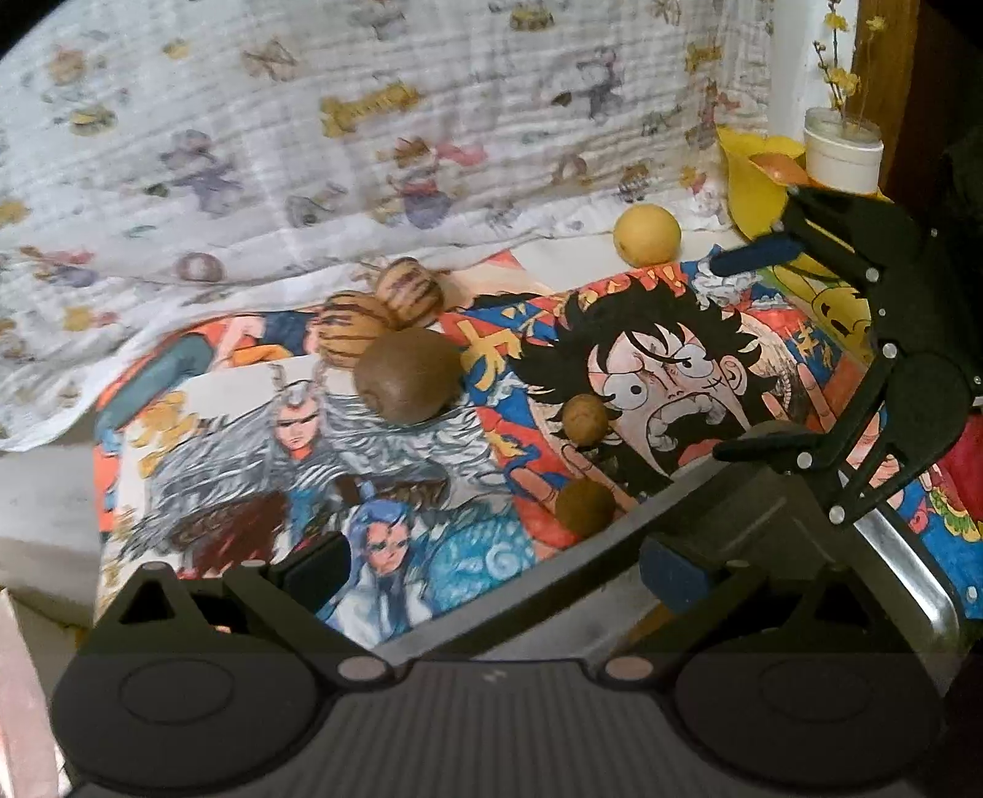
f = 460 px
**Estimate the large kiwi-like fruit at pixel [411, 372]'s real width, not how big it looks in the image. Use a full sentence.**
Measured across, the large kiwi-like fruit at pixel [411, 372] comes to 6.1 cm.

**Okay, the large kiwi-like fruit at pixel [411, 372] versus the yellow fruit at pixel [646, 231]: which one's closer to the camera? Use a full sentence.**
Looking at the large kiwi-like fruit at pixel [411, 372] and the yellow fruit at pixel [646, 231], what sits nearer the lens is the large kiwi-like fruit.

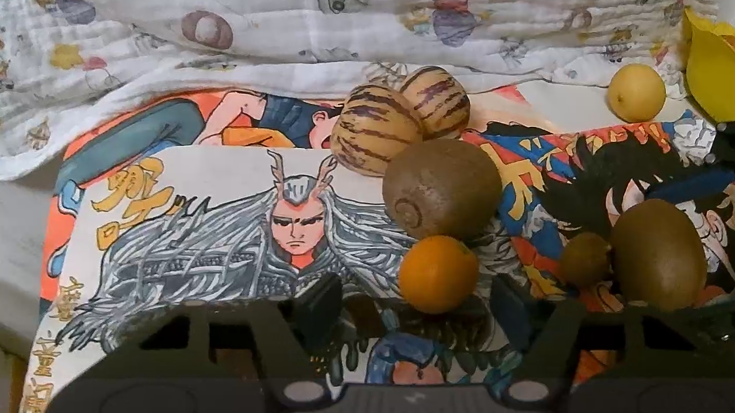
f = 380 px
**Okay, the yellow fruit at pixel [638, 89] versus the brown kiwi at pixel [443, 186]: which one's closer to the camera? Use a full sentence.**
Looking at the yellow fruit at pixel [638, 89] and the brown kiwi at pixel [443, 186], what sits nearer the lens is the brown kiwi.

